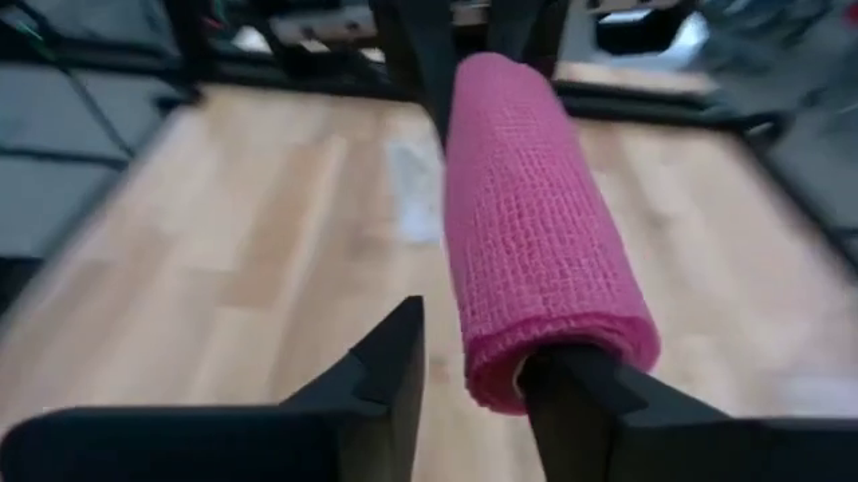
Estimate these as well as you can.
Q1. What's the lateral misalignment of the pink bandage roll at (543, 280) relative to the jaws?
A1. Right 1.0 centimeters

